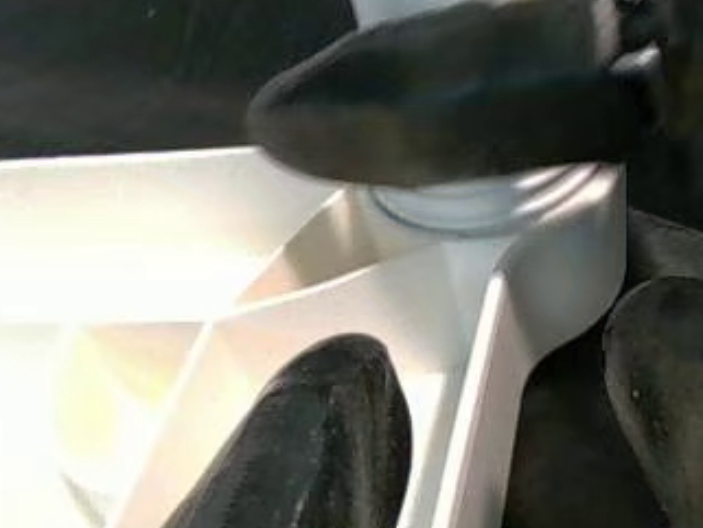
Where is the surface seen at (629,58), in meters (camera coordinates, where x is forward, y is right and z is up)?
(0.119, 0.038, 0.028)

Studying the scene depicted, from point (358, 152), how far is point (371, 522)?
0.236 ft

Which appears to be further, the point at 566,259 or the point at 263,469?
the point at 566,259

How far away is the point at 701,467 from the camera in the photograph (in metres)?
0.074

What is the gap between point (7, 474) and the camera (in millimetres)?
182

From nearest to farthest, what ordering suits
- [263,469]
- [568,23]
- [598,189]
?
1. [263,469]
2. [568,23]
3. [598,189]

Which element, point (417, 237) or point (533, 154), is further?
point (417, 237)

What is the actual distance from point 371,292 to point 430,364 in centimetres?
2.0

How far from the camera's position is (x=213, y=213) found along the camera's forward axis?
7.68 inches

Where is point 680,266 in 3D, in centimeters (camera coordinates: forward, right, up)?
(18.1, 6.9, 0.0)

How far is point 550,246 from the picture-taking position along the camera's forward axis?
155 millimetres

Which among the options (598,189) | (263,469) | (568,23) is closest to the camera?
(263,469)

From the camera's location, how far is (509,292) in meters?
0.157

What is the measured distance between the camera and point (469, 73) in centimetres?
12.3

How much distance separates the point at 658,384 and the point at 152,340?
0.104m

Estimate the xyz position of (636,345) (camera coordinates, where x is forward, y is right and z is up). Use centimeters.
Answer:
(9.1, 3.0, -0.8)

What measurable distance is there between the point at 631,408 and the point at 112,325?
105mm

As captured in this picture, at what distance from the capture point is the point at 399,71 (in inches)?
5.06

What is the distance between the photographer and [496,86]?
122mm

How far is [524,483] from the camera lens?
15.5cm

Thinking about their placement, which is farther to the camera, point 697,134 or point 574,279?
point 574,279

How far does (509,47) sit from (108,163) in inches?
4.23

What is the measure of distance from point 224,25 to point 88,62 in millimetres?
48
